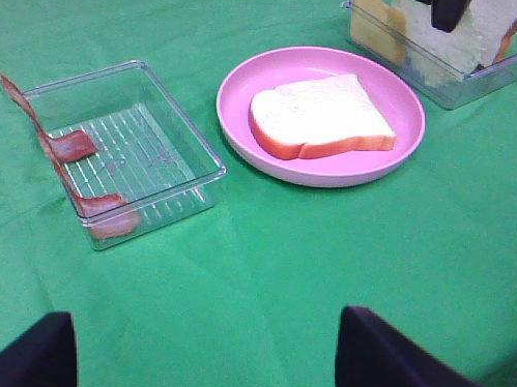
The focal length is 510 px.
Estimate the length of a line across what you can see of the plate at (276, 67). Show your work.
True size ≈ 20.7 cm
Edge pixels: (218, 116), (424, 116)
Apparent size = 424 − 218 = 206 px
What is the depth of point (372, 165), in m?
0.51
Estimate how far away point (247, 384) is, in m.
0.37
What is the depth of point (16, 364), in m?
0.09
